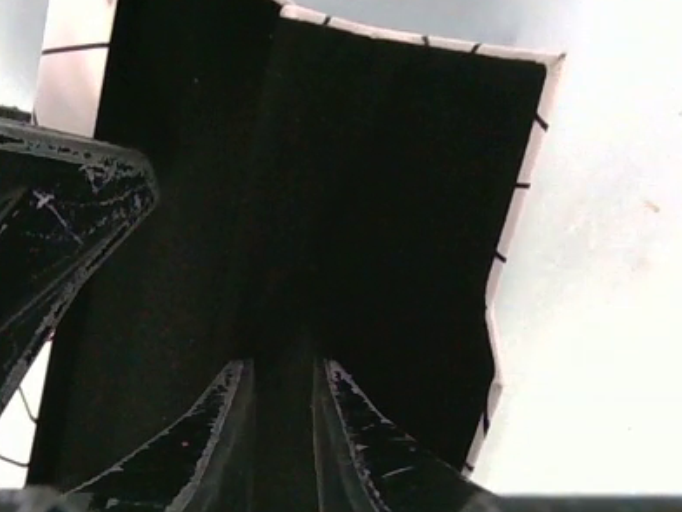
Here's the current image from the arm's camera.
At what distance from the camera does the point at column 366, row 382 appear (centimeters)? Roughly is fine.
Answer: Maybe 15 centimeters.
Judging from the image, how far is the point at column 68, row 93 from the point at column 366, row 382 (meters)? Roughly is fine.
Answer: 0.09 meters
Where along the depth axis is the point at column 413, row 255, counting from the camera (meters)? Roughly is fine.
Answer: About 0.14 meters.
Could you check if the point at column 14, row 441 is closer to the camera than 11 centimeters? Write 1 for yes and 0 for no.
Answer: 0
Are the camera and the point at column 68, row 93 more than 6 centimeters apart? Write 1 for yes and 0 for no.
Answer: 1
